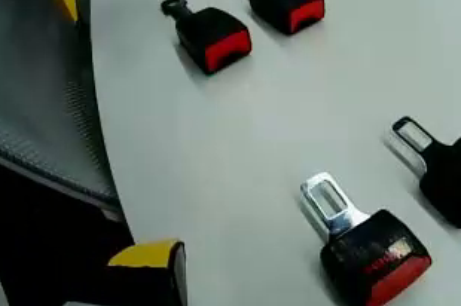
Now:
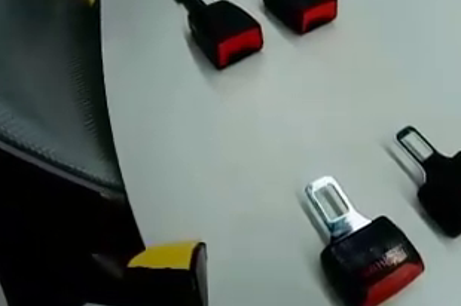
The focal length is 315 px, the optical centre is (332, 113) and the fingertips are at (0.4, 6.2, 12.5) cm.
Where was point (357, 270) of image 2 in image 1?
[359, 268]
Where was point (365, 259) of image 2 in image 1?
[366, 255]
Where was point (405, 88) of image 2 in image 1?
[398, 81]
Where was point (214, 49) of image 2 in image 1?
[203, 56]
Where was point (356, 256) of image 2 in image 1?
[357, 253]
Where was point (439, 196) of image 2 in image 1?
[442, 186]
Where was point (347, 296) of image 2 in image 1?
[350, 295]
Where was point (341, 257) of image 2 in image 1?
[341, 255]
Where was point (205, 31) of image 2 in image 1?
[193, 39]
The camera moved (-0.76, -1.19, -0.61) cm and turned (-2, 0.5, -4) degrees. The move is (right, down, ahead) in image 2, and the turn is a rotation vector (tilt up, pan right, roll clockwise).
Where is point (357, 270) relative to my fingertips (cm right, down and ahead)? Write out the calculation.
In image 1: (359, 268)
Lens distortion: too large to triangulate
Estimated depth: about 16.4 cm
Right of the camera: about 1.4 cm
Down from the camera: about 9.0 cm
Offset = (right, down, depth) - fingertips = (1.4, 9.0, 16.4) - (0.4, 6.2, 12.5) = (1.0, 2.8, 3.9) cm
Between the fingers? no
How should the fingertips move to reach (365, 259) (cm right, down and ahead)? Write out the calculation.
In image 1: (366, 255)
Lens distortion: too large to triangulate
Estimated depth: about 16.9 cm
Right of the camera: about 1.9 cm
Down from the camera: about 8.5 cm
Offset = (right, down, depth) - fingertips = (1.9, 8.5, 16.9) - (0.4, 6.2, 12.5) = (1.5, 2.3, 4.4) cm
Between the fingers? no
